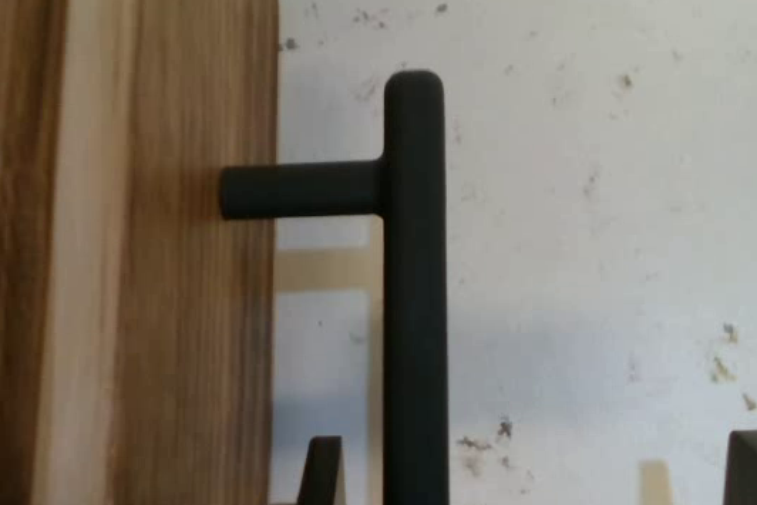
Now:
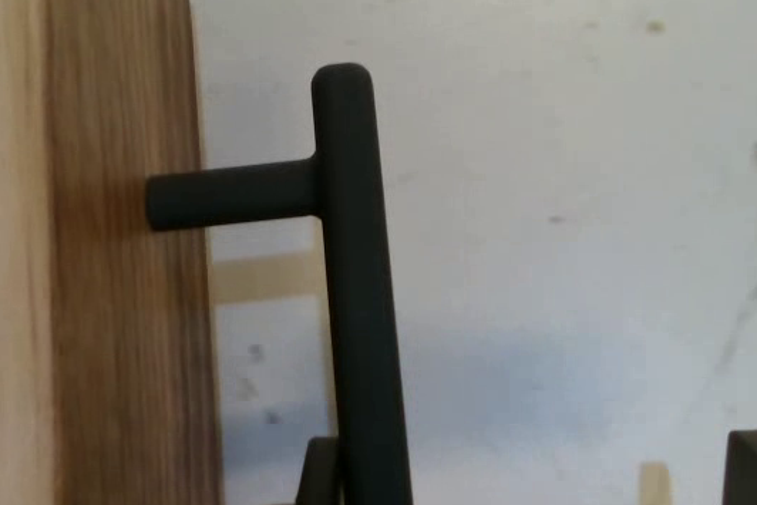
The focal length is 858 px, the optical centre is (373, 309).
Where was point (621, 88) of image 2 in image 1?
out of view
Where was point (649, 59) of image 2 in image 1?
out of view
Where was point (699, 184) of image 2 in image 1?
out of view
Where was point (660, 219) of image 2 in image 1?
out of view
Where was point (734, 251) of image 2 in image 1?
out of view
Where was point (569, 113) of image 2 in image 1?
out of view
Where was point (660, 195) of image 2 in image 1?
out of view
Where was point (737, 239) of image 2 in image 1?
out of view
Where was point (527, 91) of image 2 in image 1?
out of view
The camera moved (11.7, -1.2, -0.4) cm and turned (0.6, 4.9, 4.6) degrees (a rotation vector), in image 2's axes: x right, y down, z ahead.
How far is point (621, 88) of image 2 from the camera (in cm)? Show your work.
Same point in image 1: out of view, so can't triangulate
Depth by eye ≈ 26.7 cm
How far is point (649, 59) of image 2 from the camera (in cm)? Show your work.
Same point in image 1: out of view, so can't triangulate
Depth by eye ≈ 26.8 cm
